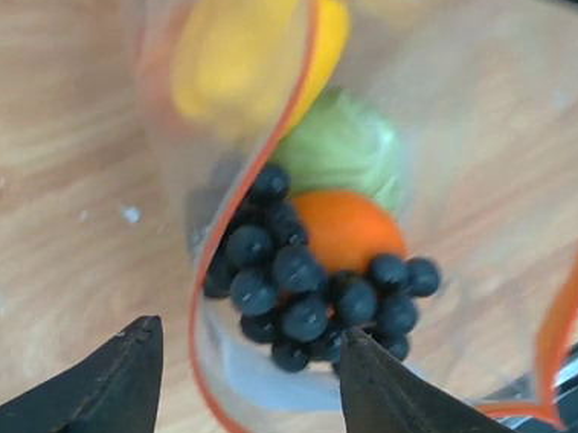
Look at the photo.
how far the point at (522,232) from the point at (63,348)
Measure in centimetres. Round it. The point at (63,348) lies at a distance from the point at (522,232) of about 34 centimetres.
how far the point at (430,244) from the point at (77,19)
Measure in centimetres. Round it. The point at (77,19) lies at a distance from the point at (430,244) of about 28 centimetres.
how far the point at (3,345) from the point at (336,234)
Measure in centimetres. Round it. The point at (336,234) lies at a distance from the point at (3,345) of about 22 centimetres.
